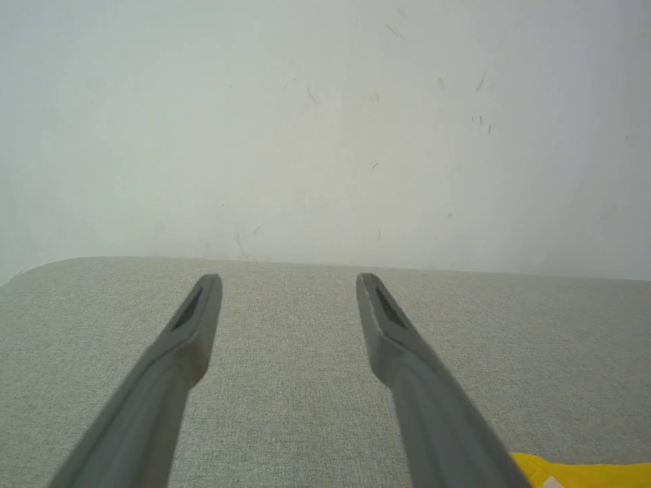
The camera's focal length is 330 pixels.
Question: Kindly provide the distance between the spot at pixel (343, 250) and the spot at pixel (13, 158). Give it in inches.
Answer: about 24.1 inches

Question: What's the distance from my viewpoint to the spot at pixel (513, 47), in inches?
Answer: about 20.0 inches

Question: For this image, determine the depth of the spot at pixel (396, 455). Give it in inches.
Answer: about 8.7 inches

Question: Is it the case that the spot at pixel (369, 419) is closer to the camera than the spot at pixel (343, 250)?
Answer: yes

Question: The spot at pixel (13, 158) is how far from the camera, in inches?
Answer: about 20.5 inches

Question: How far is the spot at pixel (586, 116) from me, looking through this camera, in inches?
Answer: about 22.4 inches

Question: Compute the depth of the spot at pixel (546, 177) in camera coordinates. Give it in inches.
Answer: about 24.2 inches

